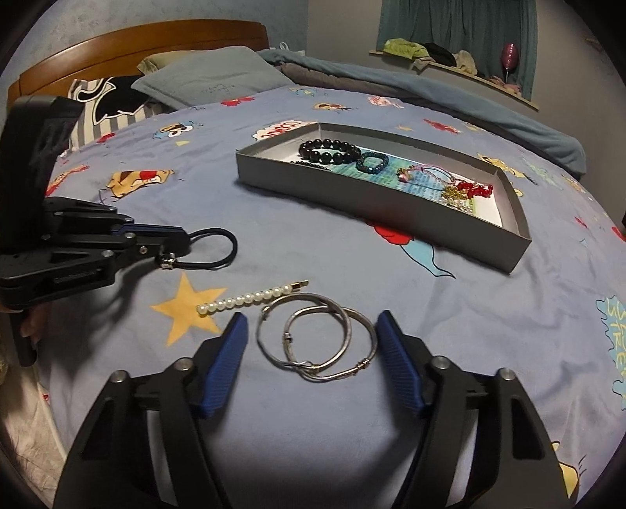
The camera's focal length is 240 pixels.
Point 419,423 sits 3.0 in from the camera.
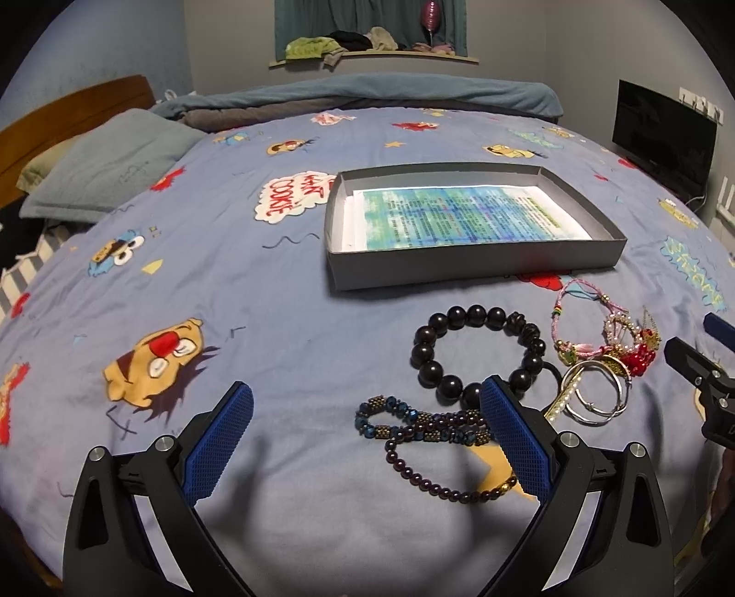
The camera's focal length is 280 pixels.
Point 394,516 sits 4.2 in from the camera.
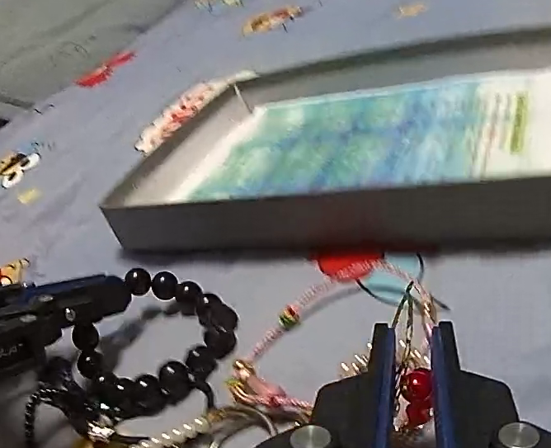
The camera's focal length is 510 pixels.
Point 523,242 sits 7.8 in from the camera.
